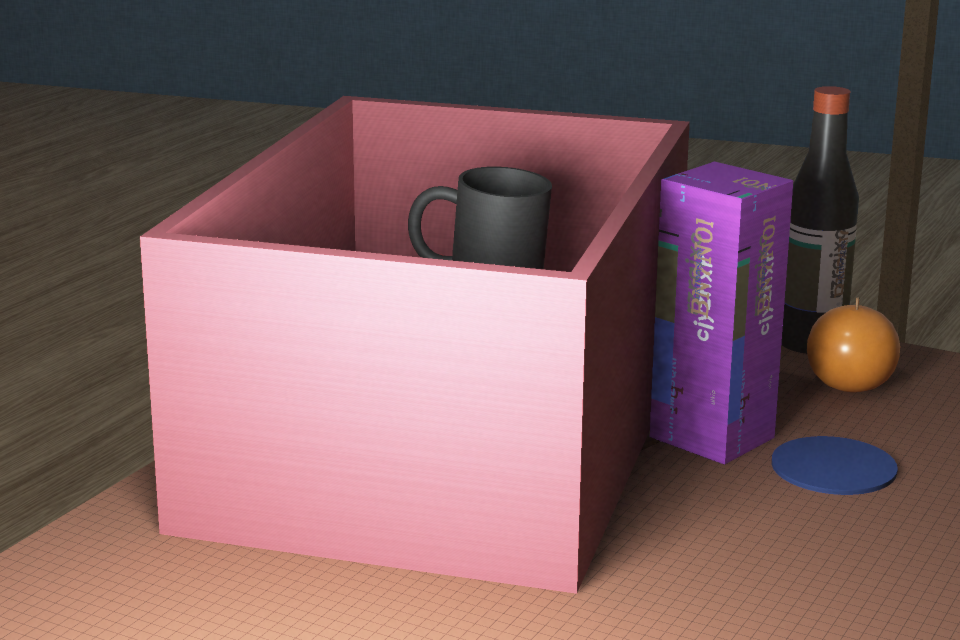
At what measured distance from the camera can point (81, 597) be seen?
1.164 m

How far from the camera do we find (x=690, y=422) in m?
1.368

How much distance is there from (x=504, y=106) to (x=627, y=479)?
12.854 feet

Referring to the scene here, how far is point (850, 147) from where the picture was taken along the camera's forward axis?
493.0cm

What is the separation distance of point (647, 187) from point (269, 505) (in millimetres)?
353

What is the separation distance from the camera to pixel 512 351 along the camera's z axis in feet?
3.686

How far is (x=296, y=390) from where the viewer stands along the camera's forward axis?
1.176 metres

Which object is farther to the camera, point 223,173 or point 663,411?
point 223,173

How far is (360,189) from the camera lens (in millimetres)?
1540

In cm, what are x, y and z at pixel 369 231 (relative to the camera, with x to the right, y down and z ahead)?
(-9.7, -7.7, 155.1)

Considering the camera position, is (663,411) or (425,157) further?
(425,157)

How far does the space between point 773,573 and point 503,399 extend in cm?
22.9

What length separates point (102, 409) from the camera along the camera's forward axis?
3.257 metres

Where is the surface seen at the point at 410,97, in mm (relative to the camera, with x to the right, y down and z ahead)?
(-206, -659, 5250)

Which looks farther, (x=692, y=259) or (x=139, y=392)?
(x=139, y=392)

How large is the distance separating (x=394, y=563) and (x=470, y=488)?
8.3 cm

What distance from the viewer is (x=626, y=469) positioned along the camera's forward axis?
132.0 cm

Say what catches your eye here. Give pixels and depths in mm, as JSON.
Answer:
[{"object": "box", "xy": [719, 309], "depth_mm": 1319}, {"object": "coaster", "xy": [834, 465], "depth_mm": 1348}]
